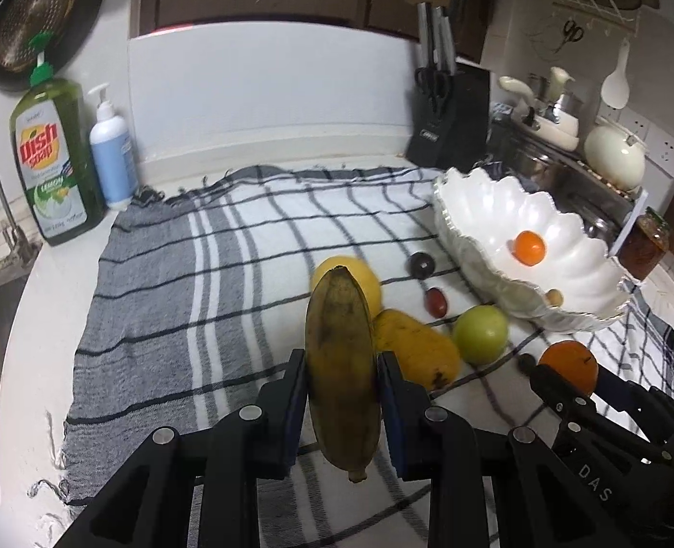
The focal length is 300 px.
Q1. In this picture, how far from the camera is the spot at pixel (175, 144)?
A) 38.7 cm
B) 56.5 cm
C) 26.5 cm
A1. A)

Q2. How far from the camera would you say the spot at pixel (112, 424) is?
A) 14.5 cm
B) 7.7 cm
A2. A)

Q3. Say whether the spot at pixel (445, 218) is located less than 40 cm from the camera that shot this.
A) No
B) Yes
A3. B)

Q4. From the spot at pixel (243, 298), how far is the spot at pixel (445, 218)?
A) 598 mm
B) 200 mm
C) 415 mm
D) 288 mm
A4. B)

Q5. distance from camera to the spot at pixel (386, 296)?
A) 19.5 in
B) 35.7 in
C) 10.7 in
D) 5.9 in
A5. C)

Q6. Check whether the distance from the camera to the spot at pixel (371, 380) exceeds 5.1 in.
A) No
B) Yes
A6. A)

